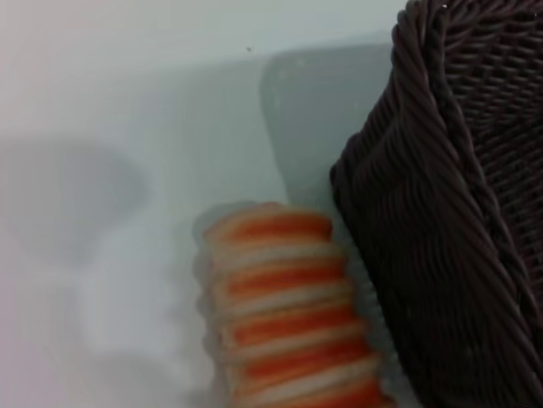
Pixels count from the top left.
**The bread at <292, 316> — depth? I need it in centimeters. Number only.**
21.3

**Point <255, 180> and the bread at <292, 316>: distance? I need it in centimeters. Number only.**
6.8

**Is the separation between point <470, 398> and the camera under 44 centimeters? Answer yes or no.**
yes

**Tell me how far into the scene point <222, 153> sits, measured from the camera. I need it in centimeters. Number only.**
25.4

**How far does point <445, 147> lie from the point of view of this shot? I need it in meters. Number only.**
0.178

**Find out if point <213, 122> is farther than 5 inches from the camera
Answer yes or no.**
yes

